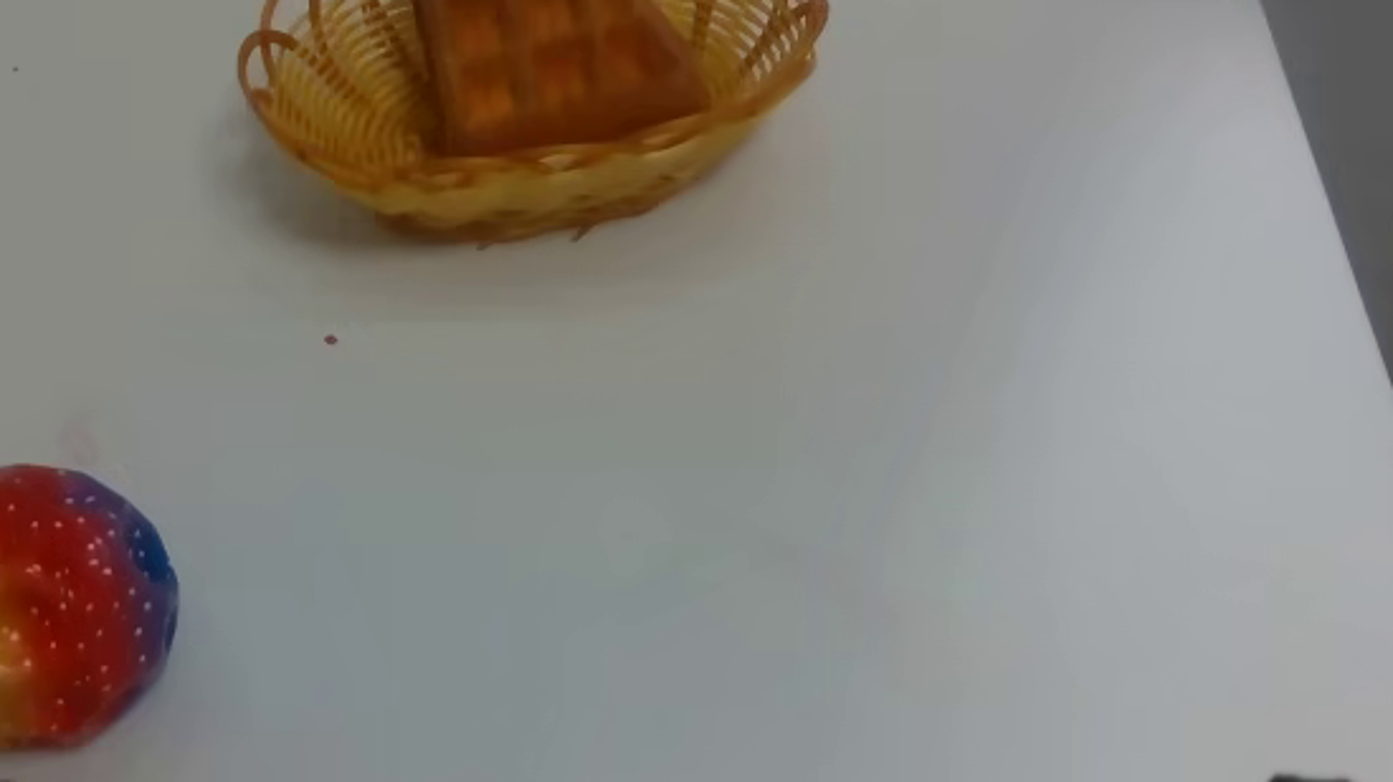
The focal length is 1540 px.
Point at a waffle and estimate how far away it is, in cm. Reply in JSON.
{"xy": [548, 46], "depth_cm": 44.5}
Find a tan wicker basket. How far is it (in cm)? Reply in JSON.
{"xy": [345, 97], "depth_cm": 47.6}
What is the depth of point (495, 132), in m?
0.435
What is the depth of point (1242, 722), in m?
0.378
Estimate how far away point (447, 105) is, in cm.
43.8
